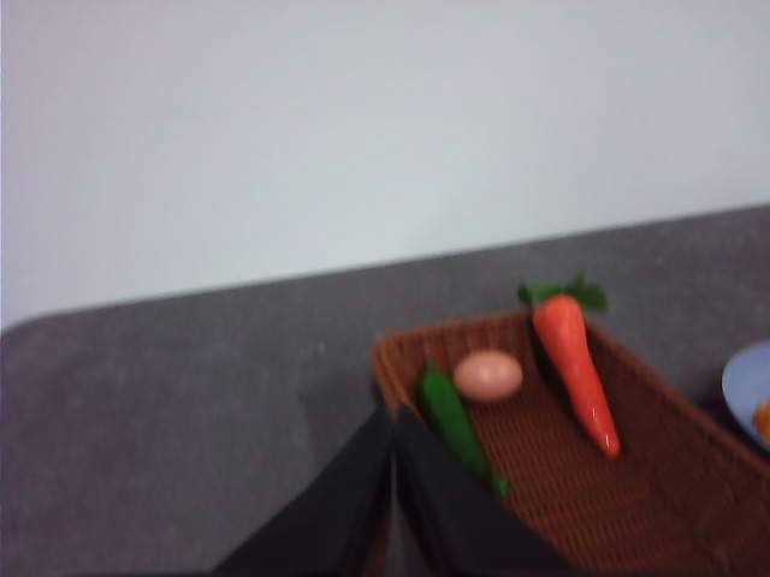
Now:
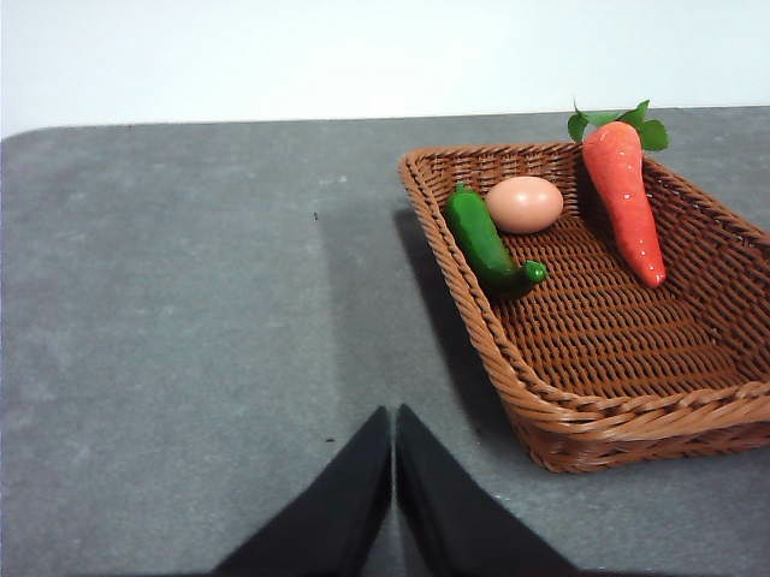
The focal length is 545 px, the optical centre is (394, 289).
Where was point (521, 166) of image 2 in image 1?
[482, 340]
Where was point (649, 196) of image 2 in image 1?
[596, 366]
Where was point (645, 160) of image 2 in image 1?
[589, 330]
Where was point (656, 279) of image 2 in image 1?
[612, 450]
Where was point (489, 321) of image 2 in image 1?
hidden
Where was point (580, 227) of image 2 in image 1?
[541, 391]
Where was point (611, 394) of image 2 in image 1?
out of view
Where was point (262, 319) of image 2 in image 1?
hidden
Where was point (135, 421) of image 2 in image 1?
out of view
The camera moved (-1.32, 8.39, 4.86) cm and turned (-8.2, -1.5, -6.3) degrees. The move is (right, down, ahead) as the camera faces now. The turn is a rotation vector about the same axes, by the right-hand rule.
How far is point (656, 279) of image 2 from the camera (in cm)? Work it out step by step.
Same point in image 1: (612, 450)
Lens distortion: small
Corrected for the turn = (612, 450) rotated by (8.2, 1.5, 6.3) degrees = (607, 392)
Shift in y = 392 − 279 = 113 px
Pixels from centre = 392 − 289 = 103 px
Depth = (focal length × move down − pixels from centre × move ahead) / shift = (545 × 8.39 − 103 × 4.86) / 113 = (4572.55 − 500.58) / 113 = 4071.97 / 113 = 36.0 cm
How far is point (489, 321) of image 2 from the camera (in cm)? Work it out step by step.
Same point in image 1: hidden, so can't triangulate
Depth ≈ 24.7 cm
